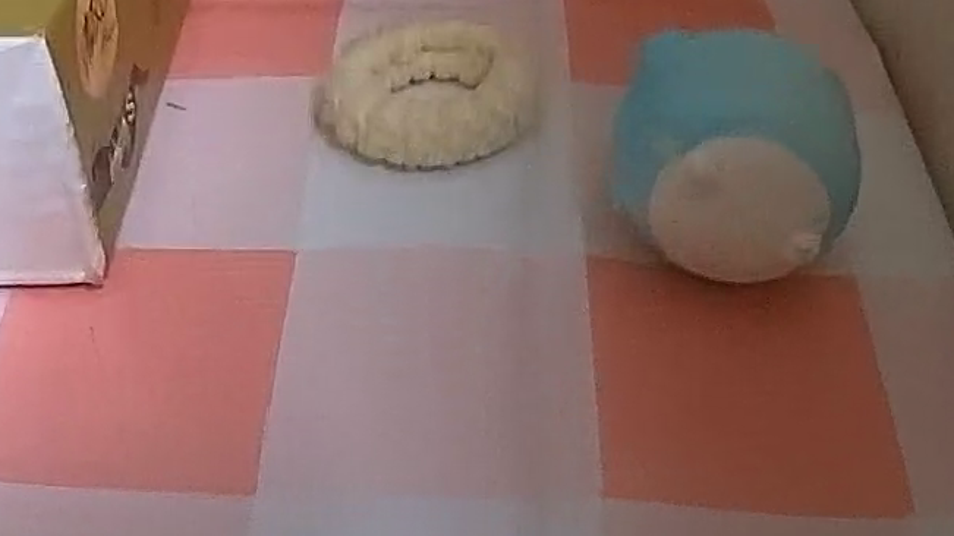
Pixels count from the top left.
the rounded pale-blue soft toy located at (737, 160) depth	0.180m
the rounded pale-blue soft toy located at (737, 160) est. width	0.045m
